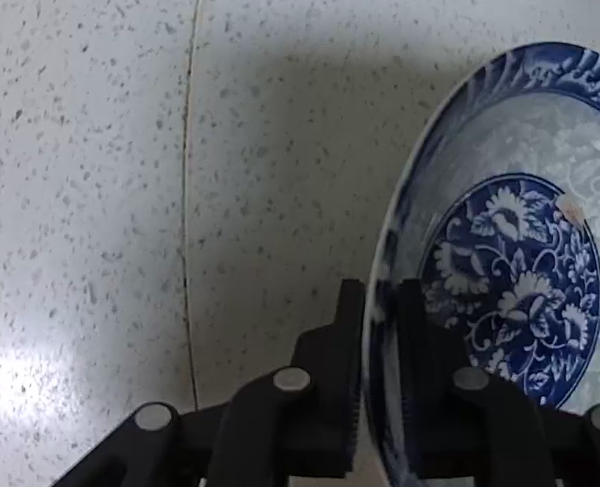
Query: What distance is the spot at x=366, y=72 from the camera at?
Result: About 14.0 cm.
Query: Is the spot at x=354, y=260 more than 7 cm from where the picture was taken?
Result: Yes.
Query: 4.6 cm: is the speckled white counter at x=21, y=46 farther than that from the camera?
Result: Yes.
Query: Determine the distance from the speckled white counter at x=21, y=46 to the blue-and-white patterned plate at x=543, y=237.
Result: About 19.0 cm.
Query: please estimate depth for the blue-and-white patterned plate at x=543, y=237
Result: About 15.3 cm.
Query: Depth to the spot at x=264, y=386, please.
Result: About 8.1 cm.
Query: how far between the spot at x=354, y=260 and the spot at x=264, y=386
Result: About 6.6 cm.
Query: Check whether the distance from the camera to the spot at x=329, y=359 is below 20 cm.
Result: Yes.
